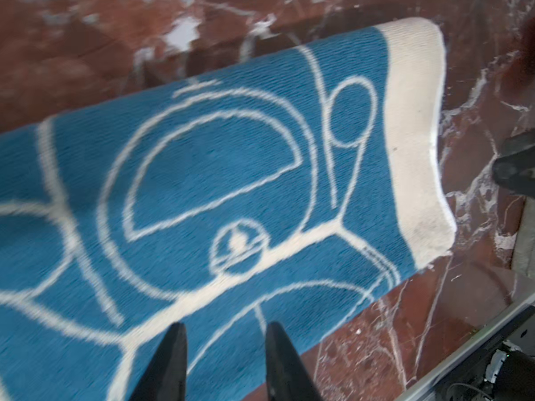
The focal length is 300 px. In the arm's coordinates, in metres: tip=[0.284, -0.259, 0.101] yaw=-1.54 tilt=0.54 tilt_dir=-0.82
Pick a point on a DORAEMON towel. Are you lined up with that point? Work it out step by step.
DORAEMON towel: at (235, 199)
Going straight down, the gripper lands at: (167, 257)
Gap right in the picture: about 0.039 m
Gap up in the picture: about 0.026 m
Picture right, in the arm's axes = (cos(yaw), sin(yaw)) = (cos(-1.54), sin(-1.54)) = (0.031, -1.000)
Picture up, in the arm's axes = (-sin(yaw), cos(yaw)) = (1.000, 0.031)
Move = gap right * picture right + gap up * picture up = 0.039 * (0.031, -1.000) + 0.026 * (1.000, 0.031) = (0.027, -0.038) m
Target = tip + move = (0.284, -0.259) + (0.027, -0.038) = (0.311, -0.297) m
Distance to move = sqrt(0.027^2 + (-0.038)^2) = 0.047 m
Lined up (within 0.02 m)? 0.047 >= 0.02, so no
